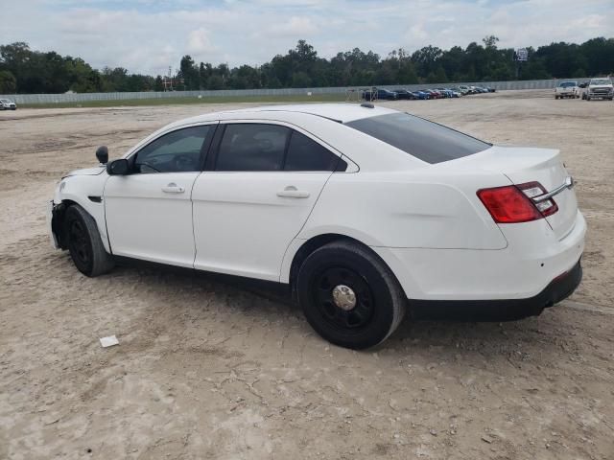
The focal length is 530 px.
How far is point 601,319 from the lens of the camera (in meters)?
3.90

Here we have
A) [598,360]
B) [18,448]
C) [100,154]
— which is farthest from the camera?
[100,154]

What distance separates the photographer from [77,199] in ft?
16.7

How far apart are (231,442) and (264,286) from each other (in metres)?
1.31

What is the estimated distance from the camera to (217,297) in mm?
4641

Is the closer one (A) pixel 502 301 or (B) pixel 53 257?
(A) pixel 502 301

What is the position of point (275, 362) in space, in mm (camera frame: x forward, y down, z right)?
(3480, 872, -205)

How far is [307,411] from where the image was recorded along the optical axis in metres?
2.95

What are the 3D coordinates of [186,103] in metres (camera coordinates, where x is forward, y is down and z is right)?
(70.38, -16.87, -15.98)

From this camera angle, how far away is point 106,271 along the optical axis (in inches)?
206

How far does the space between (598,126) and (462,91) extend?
64.1 m

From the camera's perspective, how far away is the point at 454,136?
4.15 metres

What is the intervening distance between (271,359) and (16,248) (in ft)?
14.0

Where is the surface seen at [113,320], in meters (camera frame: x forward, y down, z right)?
(4.22, 0.72, -1.54)

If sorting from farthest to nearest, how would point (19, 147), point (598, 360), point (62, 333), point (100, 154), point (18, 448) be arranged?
point (19, 147) > point (100, 154) > point (62, 333) > point (598, 360) > point (18, 448)

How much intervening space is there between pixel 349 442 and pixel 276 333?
1334 mm

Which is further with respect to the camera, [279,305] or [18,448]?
[279,305]

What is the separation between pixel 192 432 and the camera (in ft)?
9.21

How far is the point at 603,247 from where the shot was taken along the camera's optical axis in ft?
18.1

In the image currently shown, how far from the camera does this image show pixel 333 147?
353 cm

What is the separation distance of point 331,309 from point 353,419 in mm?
854

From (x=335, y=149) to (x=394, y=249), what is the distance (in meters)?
0.81

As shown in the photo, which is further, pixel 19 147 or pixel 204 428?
pixel 19 147
